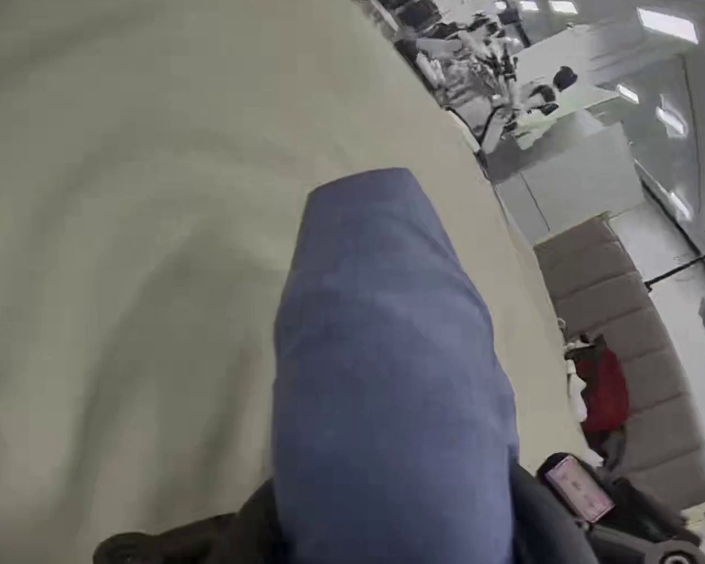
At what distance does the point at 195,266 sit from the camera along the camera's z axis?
11.5 centimetres

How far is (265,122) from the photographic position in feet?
0.601

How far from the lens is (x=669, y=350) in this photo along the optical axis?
0.591 meters

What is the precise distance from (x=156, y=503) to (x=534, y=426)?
0.422 metres

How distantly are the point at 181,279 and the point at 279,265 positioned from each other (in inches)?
1.99

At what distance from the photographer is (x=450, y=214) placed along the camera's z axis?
16.00 inches

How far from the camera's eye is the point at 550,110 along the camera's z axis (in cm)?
225.1

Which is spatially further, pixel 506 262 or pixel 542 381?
pixel 506 262

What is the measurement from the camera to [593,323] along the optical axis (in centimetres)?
82.6

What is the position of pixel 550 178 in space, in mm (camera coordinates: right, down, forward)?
(1934, -1092, 2658)

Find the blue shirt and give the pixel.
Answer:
(385, 398)

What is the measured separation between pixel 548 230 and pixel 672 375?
289.3 cm

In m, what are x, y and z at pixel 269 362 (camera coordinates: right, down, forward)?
(-0.034, 0.031, 0.123)

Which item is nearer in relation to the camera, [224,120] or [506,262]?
[224,120]

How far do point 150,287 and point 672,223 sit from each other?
8457mm

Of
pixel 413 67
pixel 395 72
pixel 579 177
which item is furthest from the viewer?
pixel 413 67

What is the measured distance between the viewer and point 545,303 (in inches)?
33.17

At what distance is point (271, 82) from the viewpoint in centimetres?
20.6
